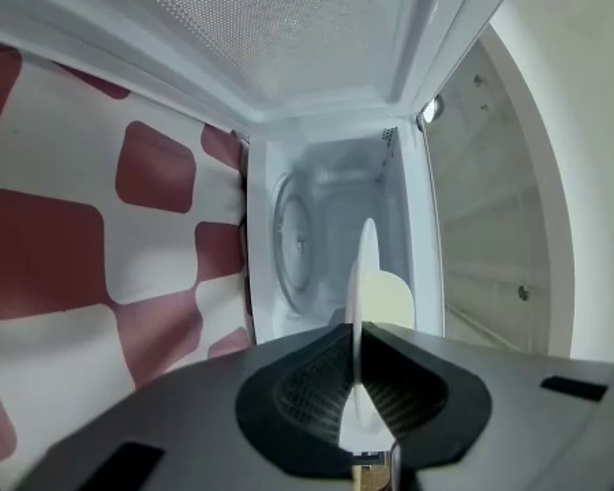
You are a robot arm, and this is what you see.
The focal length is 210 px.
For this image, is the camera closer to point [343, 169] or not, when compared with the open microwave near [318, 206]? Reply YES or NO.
YES.
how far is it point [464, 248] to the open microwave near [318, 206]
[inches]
Roughly 168.3 inches in a straight line.
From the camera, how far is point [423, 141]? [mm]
205 millimetres or so.
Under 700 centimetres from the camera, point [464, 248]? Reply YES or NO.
YES.
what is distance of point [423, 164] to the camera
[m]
Close to 0.207 metres.
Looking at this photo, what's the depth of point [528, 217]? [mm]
The depth is 1677 millimetres.
